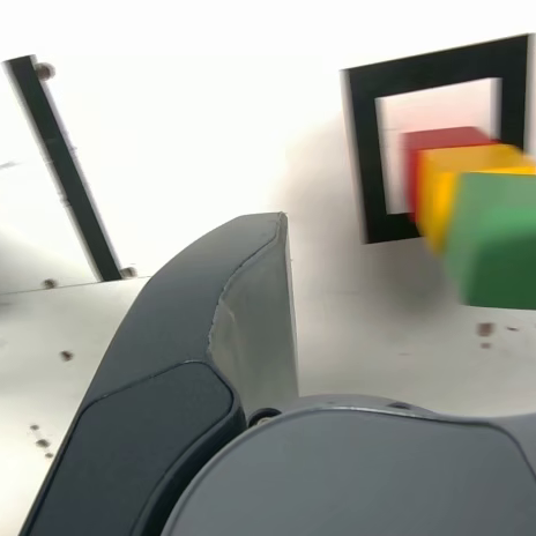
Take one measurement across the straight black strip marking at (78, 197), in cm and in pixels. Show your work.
True size ≈ 14.9 cm
Opposite edges: (18, 57), (113, 279)
Apparent size = sqrt((113 - 18)^2 + (279 - 57)^2) = 241 px
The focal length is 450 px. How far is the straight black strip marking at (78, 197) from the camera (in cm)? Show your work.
Depth = focal length * true size / apparent size = 450 * 14.9 / 241 = 27.8 cm
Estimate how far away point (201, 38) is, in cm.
24.4
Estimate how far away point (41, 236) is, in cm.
31.2
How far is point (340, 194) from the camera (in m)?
0.277
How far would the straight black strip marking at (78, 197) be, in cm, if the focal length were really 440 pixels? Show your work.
Depth = focal length * true size / apparent size = 440 * 14.9 / 241 = 27.2 cm
